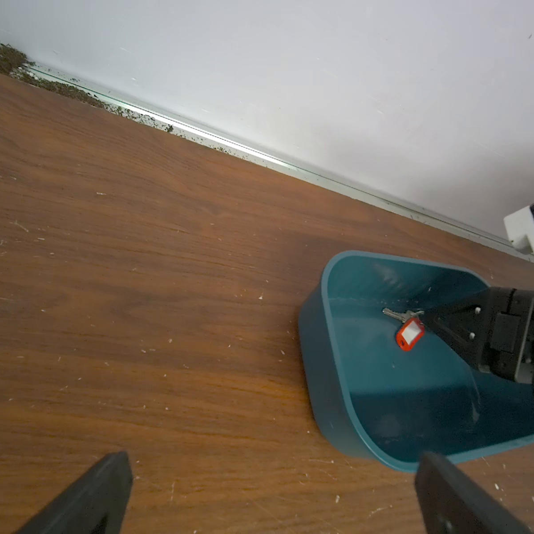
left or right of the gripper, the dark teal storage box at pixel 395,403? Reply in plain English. Right.
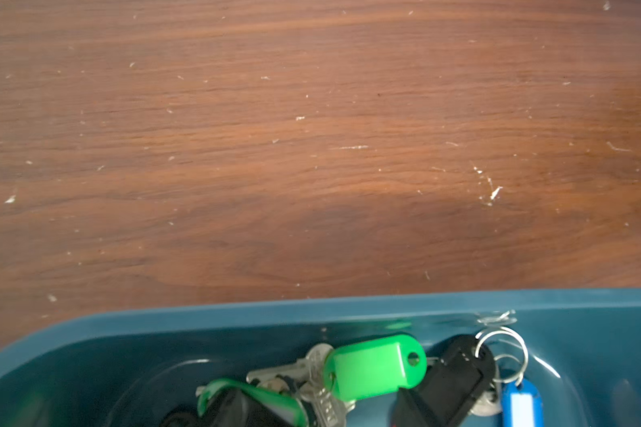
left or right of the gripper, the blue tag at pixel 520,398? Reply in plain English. Right.
